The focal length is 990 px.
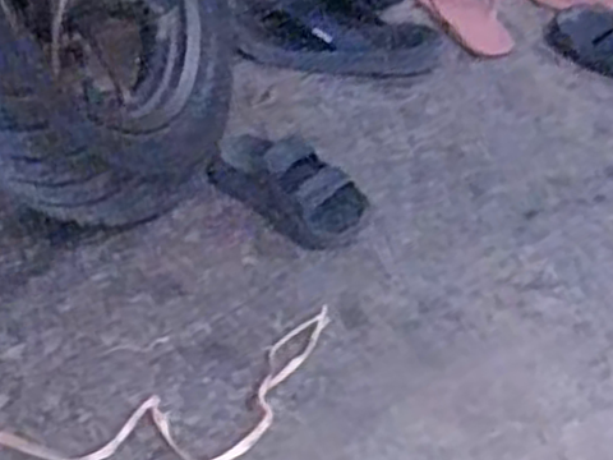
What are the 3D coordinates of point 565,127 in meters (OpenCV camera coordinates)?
(0.308, -0.123, 1.180)

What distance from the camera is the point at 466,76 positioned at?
124.1 cm

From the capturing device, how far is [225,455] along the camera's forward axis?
2.578 feet

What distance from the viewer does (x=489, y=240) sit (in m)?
1.004

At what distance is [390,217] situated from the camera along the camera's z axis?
40.26 inches

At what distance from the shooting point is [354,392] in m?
0.845

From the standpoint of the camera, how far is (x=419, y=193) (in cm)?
105.9

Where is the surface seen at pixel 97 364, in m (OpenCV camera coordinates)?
(-0.182, 0.117, 0.863)

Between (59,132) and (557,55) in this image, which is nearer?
(59,132)

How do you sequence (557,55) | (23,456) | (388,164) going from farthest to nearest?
(557,55)
(388,164)
(23,456)

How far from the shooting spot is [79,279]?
0.943m

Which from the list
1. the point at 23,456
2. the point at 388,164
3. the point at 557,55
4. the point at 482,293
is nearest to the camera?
the point at 23,456

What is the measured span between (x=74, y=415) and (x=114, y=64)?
0.388m

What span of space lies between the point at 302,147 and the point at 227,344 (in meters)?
0.241

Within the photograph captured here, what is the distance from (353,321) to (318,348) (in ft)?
0.168

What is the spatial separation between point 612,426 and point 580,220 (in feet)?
0.888

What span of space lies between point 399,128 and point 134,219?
349 millimetres

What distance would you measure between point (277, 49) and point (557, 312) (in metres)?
0.534

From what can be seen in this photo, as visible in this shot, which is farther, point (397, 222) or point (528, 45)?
point (528, 45)

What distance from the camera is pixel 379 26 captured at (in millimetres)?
1304

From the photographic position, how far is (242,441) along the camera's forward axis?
2.594 ft

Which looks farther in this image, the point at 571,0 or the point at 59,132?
the point at 571,0

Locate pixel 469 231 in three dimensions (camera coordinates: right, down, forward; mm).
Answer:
(166, 2, 1014)
